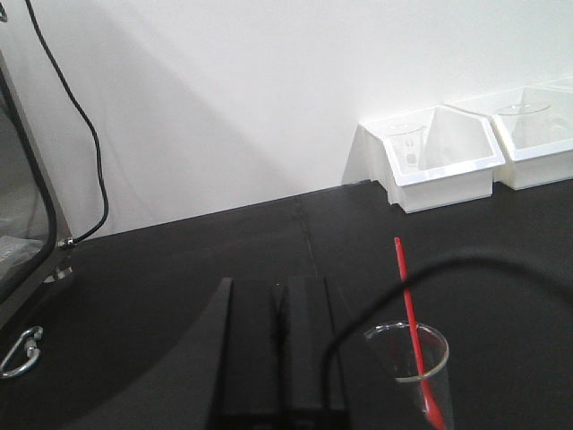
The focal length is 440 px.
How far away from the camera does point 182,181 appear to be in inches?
33.64

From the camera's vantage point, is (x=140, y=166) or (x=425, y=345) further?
(x=140, y=166)

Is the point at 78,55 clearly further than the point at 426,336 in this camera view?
Yes

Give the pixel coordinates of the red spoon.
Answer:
[411, 309]

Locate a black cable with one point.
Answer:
(97,144)

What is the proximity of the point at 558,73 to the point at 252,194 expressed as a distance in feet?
2.009

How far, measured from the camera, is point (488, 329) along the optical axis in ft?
1.285

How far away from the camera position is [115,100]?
0.808 m

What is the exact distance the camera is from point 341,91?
81.6 cm

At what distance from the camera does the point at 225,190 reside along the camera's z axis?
863 millimetres

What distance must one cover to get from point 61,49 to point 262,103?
14.33 inches

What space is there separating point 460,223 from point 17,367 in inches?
22.11

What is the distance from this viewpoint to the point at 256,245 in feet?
2.194

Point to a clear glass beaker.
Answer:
[438, 359]

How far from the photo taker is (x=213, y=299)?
104 mm

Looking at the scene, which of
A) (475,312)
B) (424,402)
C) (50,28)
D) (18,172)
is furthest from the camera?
(50,28)

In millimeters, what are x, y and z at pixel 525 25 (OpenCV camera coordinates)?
(442, -304, 795)

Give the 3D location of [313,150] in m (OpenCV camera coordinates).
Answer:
(0.069, -0.087, 0.846)

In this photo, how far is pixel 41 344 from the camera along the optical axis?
0.532 m

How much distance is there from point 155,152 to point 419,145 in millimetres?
490
